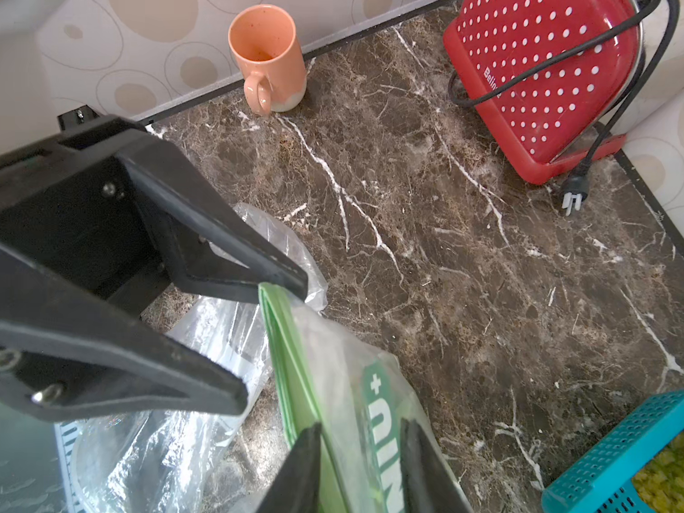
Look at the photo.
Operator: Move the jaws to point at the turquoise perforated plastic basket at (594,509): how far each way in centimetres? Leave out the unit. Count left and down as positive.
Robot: (-20, 20)
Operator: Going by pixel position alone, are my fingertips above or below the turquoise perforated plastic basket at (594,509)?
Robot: above
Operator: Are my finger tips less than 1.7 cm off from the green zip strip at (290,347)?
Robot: no
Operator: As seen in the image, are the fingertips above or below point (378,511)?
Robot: above
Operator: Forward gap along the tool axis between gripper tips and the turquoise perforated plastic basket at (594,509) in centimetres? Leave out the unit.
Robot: 8
